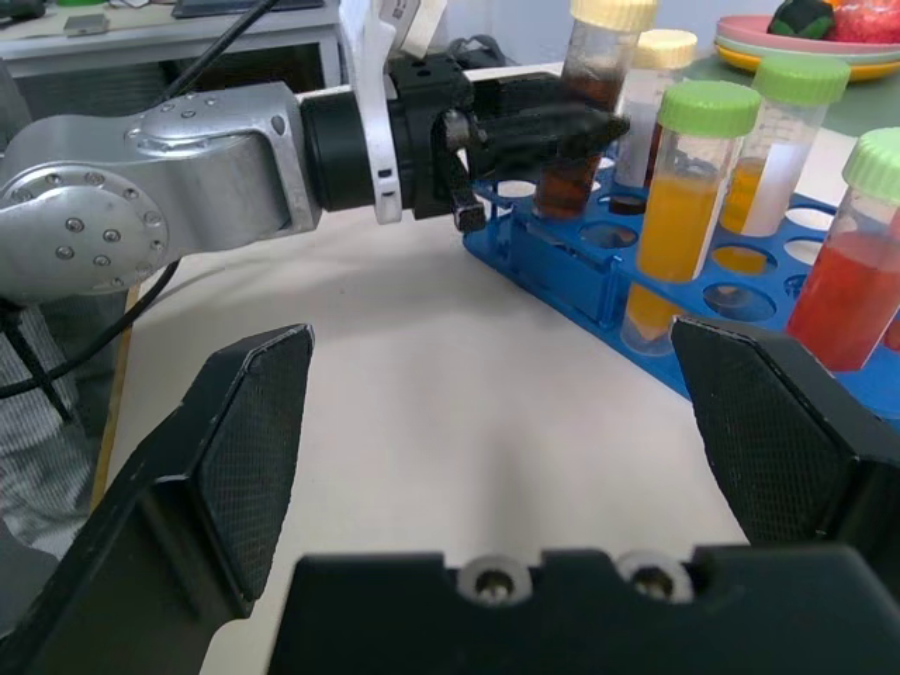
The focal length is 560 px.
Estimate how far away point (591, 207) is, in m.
0.284
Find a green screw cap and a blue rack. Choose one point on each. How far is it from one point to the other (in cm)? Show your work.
Green screw cap: at (698, 108), depth ≈ 18.8 cm
Blue rack: at (577, 266), depth ≈ 26.0 cm
Gap across the image ≈ 5.1 cm
Depth gap = 26.0 − 18.8 = 7.2 cm
Distance = √(gap across the image² + depth gap²) = √(5.1² + 7.2²) = 8.8 cm
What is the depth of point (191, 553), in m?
0.064
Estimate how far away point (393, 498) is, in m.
0.202
